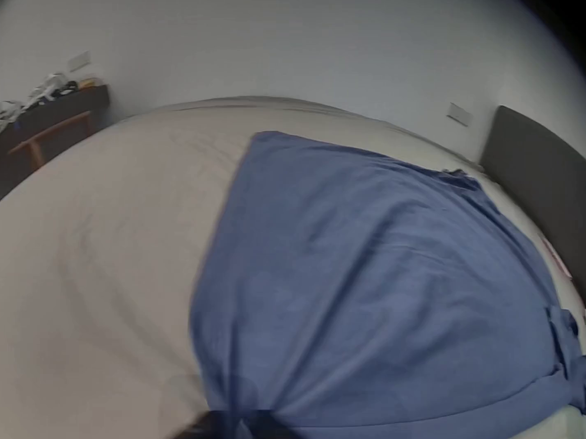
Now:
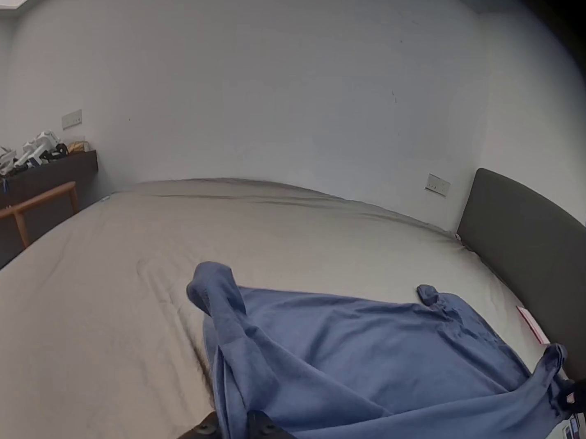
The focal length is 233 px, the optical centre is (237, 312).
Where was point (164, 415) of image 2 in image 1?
[212, 208]
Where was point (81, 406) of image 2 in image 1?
[117, 218]
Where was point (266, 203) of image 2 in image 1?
[288, 110]
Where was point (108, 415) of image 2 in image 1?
[148, 217]
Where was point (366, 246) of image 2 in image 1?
[390, 143]
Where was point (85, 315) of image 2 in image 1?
[120, 171]
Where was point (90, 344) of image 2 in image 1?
[127, 183]
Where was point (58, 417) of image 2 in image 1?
[88, 232]
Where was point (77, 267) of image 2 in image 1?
[106, 153]
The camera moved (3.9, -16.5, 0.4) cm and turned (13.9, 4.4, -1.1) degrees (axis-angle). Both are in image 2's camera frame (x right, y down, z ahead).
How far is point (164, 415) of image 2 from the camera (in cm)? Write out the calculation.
Same point in image 1: (212, 208)
Lens distortion: too large to triangulate
Estimated depth ~ 23.6 cm
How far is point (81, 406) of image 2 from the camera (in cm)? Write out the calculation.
Same point in image 1: (117, 218)
Lens distortion: too large to triangulate
Estimated depth ~ 22.7 cm
